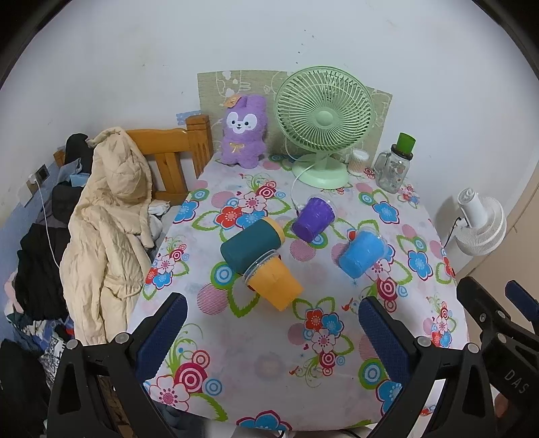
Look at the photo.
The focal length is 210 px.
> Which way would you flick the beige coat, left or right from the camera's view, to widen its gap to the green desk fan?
left
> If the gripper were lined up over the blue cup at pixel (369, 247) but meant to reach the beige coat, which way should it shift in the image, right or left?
left
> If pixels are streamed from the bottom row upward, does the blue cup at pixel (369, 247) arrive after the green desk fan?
no
